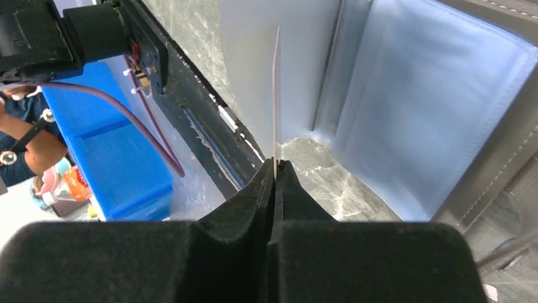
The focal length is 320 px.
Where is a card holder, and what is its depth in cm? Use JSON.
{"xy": [425, 72], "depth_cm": 11.8}
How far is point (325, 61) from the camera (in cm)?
14.6
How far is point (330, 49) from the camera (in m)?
0.142
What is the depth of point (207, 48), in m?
0.271
